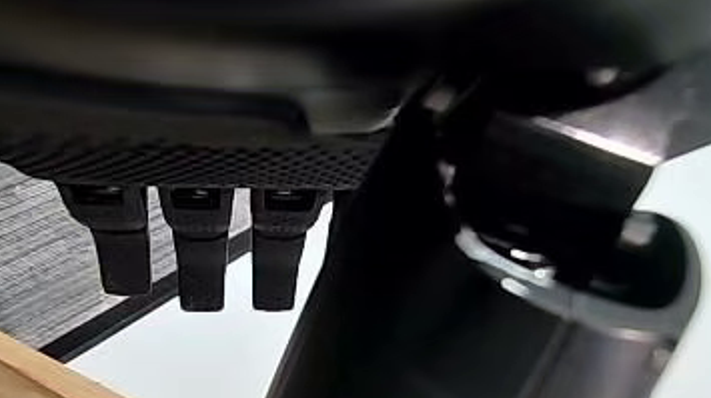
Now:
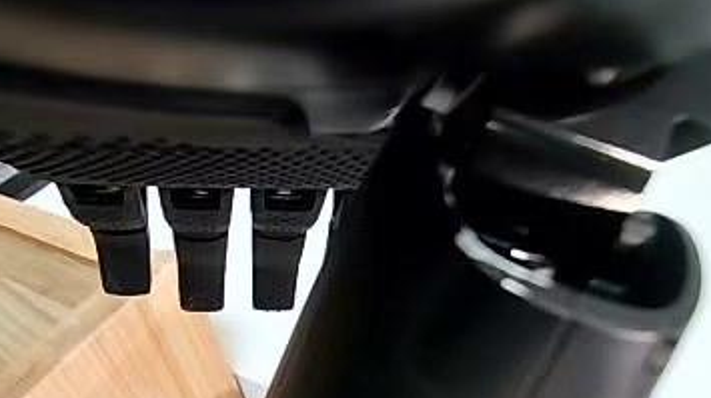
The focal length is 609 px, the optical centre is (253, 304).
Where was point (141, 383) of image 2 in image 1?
out of view
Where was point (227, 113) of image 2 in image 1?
on the gripper
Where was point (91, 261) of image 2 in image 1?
out of view
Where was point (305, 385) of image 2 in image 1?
on the gripper
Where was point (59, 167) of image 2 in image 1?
on the gripper
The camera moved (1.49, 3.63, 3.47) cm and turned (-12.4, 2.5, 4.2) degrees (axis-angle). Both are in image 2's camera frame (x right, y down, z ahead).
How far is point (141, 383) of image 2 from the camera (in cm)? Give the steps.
Same point in image 1: out of view, so can't triangulate
Estimated depth ≈ 35.7 cm
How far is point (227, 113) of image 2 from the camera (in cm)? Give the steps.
Same point in image 1: it moves with the camera, so can't triangulate
Estimated depth ≈ 6.2 cm
